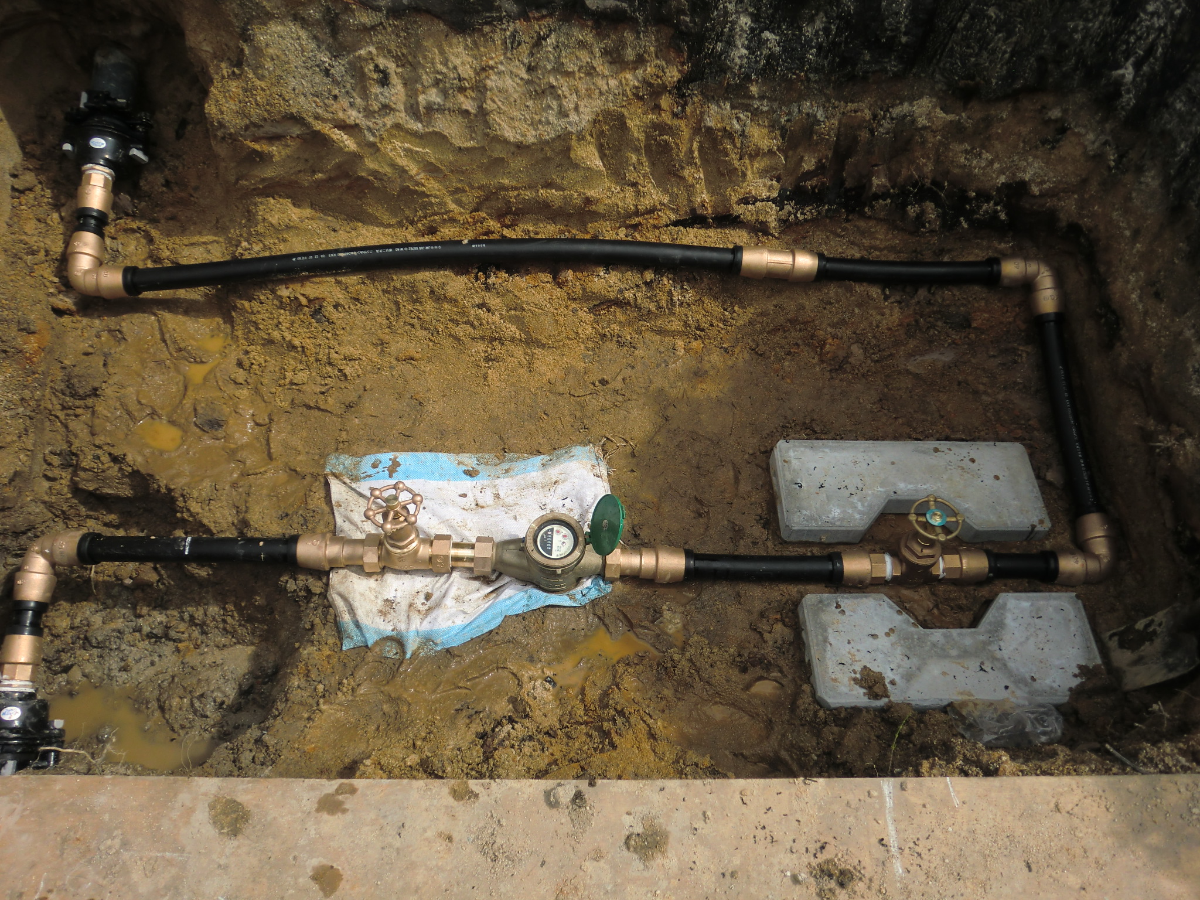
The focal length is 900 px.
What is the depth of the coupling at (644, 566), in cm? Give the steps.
Edge pixels: (604, 561), (685, 564)
Actual size ≈ 15.1 cm
Size in pixels = √((685 − 604)² + (564 − 561)²) = 81 px
Distance from the camera = focal length × actual size / size in pixels = 900 × 15.1 / 81 = 167.8 cm
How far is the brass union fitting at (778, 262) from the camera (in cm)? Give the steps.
Edge pixels: (741, 261), (817, 267)
Actual size ≈ 17.0 cm
Size in pixels = √((817 − 741)² + (267 − 261)²) = 76 px
Distance from the camera = focal length × actual size / size in pixels = 900 × 17.0 / 76 = 201.3 cm
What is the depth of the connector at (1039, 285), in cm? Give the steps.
Edge pixels: (999, 283), (1057, 283)
Actual size ≈ 13.0 cm
Size in pixels = 1057 − 999 = 58 px
Distance from the camera = focal length × actual size / size in pixels = 900 × 13.0 / 58 = 201.7 cm
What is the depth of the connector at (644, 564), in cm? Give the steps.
Edge pixels: (604, 560), (685, 565)
Actual size ≈ 15.2 cm
Size in pixels = √((685 − 604)² + (565 − 560)²) = 81 px
Distance from the camera = focal length × actual size / size in pixels = 900 × 15.2 / 81 = 168.9 cm
